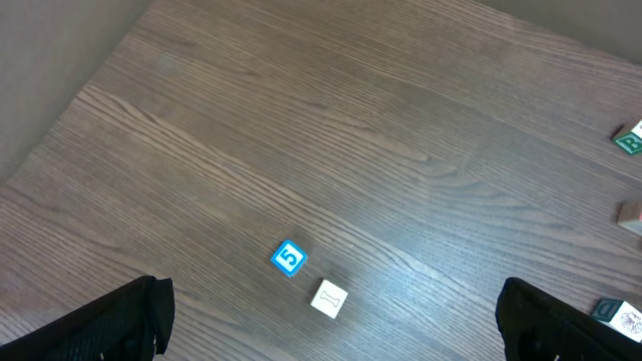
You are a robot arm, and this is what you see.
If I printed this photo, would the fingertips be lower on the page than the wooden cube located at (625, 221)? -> yes
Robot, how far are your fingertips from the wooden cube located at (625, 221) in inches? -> approx 17.6 inches
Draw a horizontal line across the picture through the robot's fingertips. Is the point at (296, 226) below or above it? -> above
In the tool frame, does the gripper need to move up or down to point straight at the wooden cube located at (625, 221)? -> down
